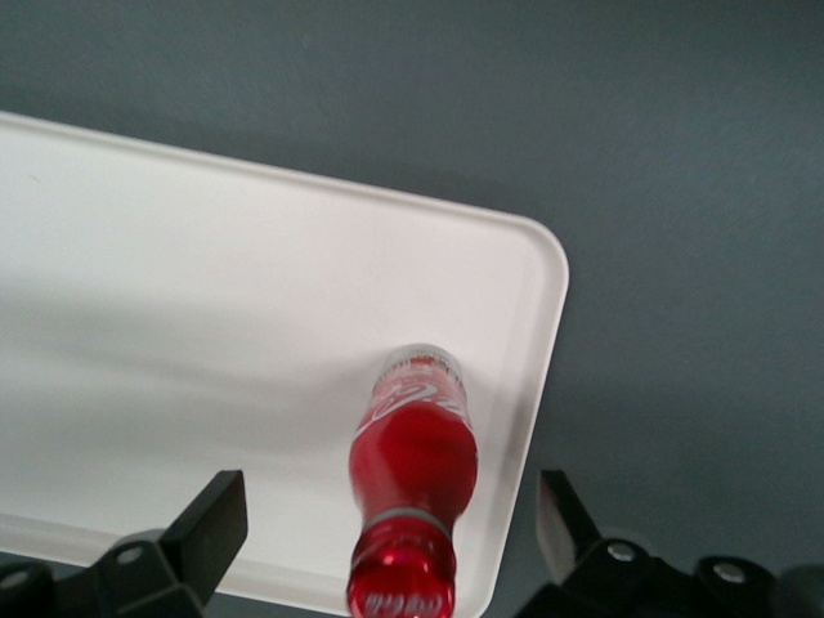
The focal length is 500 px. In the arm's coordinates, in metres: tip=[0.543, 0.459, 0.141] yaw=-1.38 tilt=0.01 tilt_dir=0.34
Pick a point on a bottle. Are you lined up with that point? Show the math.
Bottle: at (413, 456)
Going straight down, the gripper lands at: (391, 451)
Offset right in the picture: about 0.008 m
Offset up in the picture: about -0.002 m
Picture right, in the arm's axes = (cos(yaw), sin(yaw)) = (cos(-1.38), sin(-1.38)) = (0.190, -0.982)
Picture up, in the arm's axes = (-sin(yaw), cos(yaw)) = (0.982, 0.190)
Move = offset right * picture right + offset up * picture up = 0.008 * (0.190, -0.982) + (-0.002) * (0.982, 0.190) = (0.000, -0.008) m
Goal = tip + move = (0.543, 0.459) + (0.000, -0.008) = (0.543, 0.451) m
Distance to move = sqrt(0.000^2 + (-0.008)^2) = 0.008 m
Lined up (within 0.02 m)? 0.008 < 0.02, so yes
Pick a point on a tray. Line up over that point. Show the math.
Tray: at (204, 309)
Going straight down, the gripper lands at: (391, 451)
Offset right in the picture: about -0.123 m
Offset up in the picture: about 0.039 m
Picture right, in the arm's axes = (cos(yaw), sin(yaw)) = (cos(-1.38), sin(-1.38)) = (0.190, -0.982)
Picture up, in the arm's axes = (-sin(yaw), cos(yaw)) = (0.982, 0.190)
Move = offset right * picture right + offset up * picture up = -0.123 * (0.190, -0.982) + 0.039 * (0.982, 0.190) = (0.015, 0.128) m
Goal = tip + move = (0.543, 0.459) + (0.015, 0.128) = (0.558, 0.587) m
Distance to move = sqrt(0.015^2 + 0.128^2) = 0.129 m
Lined up before moving (within 0.02 m)? 0.129 >= 0.02, so no
